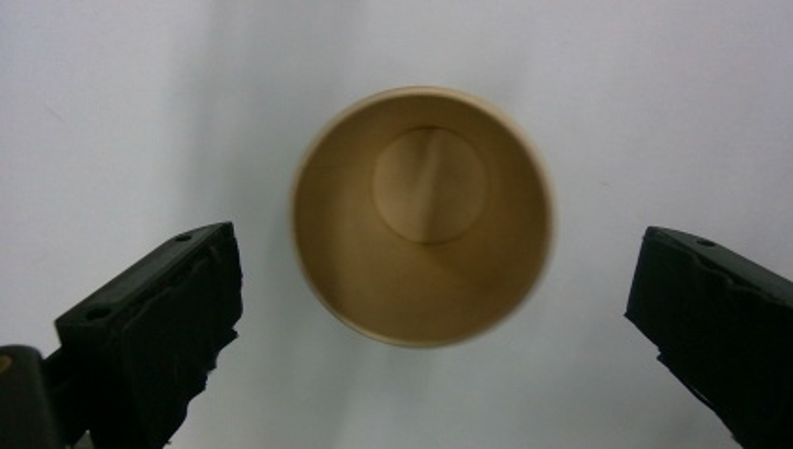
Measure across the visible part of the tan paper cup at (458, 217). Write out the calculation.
True size ≈ 7.1 cm
Endpoints: (292, 217), (550, 217)
Size in the image = 550 - 292 = 258 px
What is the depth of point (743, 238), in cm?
18.1
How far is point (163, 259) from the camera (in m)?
0.074
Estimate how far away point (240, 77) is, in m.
0.189
